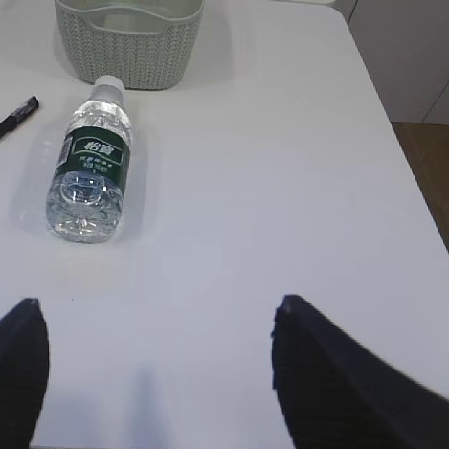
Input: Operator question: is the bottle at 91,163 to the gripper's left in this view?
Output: Yes
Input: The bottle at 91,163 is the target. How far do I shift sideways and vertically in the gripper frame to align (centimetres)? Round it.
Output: Left by 5 centimetres / down by 5 centimetres
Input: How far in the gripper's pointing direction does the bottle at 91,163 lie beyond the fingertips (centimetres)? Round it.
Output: About 26 centimetres
